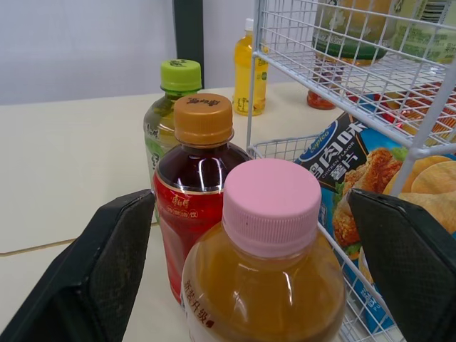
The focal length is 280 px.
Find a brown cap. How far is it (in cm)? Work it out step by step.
Position in the image: (203, 115)
Endpoints: (175, 120), (232, 118)
Size in the image = sqrt((232 - 175)^2 + (120 - 118)^2) = 57 px
True size ≈ 2.9 cm
Distance from the camera = focal length * true size / size in the image = 280 * 2.9 / 57 = 14.2 cm
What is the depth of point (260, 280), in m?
0.09
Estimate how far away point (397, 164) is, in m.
0.19
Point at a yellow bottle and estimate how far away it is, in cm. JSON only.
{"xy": [243, 51], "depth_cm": 46.8}
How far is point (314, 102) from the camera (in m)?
0.56
